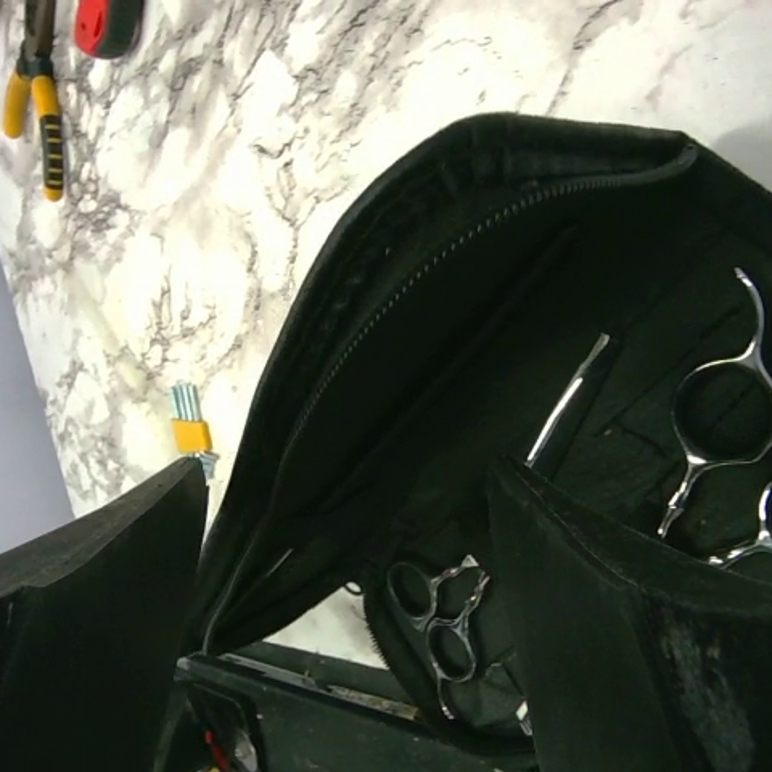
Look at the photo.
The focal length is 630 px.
Distance from the fingertips to the silver scissors at [425, 618]: 4.8 inches.
